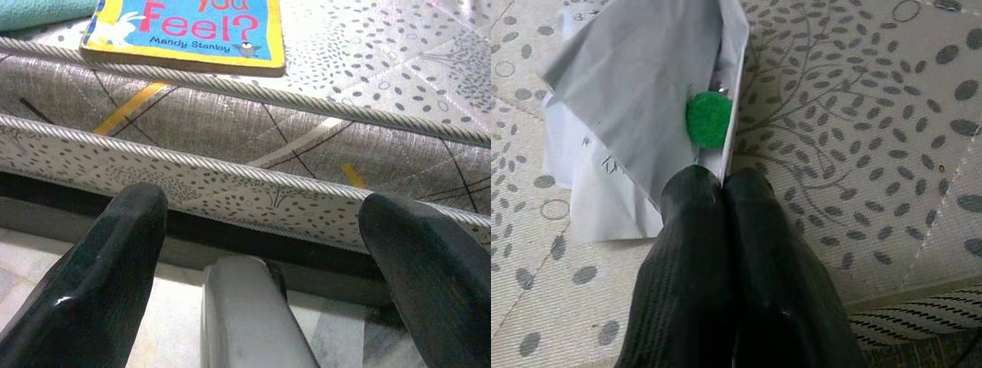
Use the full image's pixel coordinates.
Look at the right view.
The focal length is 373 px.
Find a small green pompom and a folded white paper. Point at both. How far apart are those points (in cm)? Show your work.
Small green pompom: at (709, 118), depth: about 12.7 cm
Folded white paper: at (633, 107), depth: about 11.3 cm
Difference in the image plane: about 2.4 cm
Depth difference = 12.7 - 11.3 = 1.4 cm
Distance = sqrt(difference in the image plane^2 + depth difference^2) = sqrt(2.4^2 + 1.4^2) = 2.8 cm
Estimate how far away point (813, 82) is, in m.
0.13
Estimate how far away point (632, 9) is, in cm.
10.6
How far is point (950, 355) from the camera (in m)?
0.10
